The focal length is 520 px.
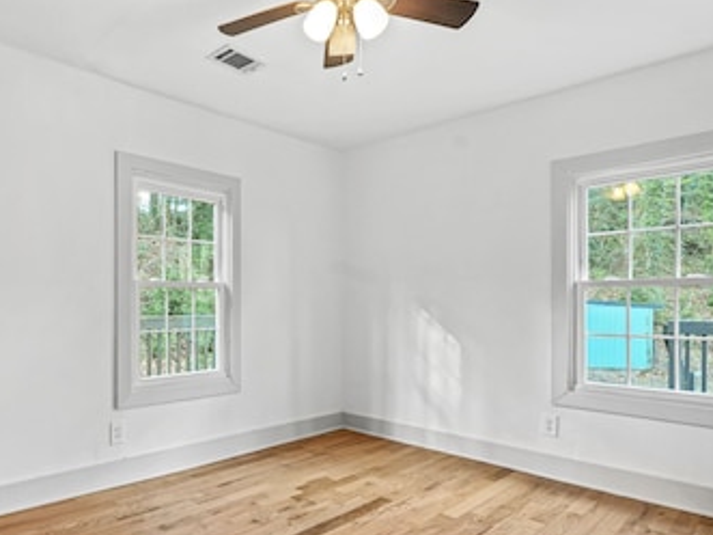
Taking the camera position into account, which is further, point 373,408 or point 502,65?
point 373,408

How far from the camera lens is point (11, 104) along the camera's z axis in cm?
267

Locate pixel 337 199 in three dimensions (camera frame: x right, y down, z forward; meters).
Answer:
(-0.24, -0.61, 4.96)

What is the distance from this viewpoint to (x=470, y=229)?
4240mm

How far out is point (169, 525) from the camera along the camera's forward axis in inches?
99.2

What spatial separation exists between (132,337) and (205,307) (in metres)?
0.70

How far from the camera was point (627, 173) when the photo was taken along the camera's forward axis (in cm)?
373

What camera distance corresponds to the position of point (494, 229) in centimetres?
413

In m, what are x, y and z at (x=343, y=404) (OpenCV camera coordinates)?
(-0.17, 1.28, 4.83)

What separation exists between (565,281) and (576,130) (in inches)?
38.9

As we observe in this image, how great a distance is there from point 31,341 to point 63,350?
195 millimetres

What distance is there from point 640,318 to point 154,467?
10.6 ft

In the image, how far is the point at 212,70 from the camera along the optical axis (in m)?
3.20

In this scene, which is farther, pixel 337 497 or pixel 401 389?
pixel 401 389

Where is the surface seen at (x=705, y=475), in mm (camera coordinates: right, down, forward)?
(1864, 1175, 3288)

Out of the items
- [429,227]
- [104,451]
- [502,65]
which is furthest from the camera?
[429,227]

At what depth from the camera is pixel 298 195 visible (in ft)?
14.9

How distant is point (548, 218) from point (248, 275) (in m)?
2.14

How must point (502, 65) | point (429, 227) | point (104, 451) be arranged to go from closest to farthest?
point (104, 451), point (502, 65), point (429, 227)

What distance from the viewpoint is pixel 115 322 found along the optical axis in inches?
121

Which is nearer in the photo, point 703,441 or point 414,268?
point 703,441

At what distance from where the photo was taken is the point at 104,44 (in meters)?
2.78

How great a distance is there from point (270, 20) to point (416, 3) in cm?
58
